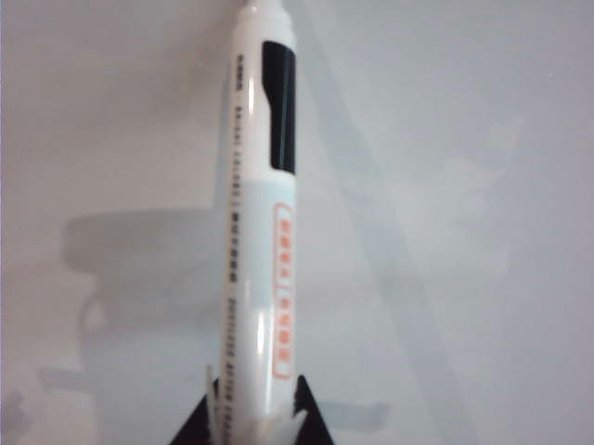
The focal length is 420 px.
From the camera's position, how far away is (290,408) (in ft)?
0.28

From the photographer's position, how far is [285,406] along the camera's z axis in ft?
0.28

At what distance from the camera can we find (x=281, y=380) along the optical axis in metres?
0.09

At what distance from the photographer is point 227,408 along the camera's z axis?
84 millimetres
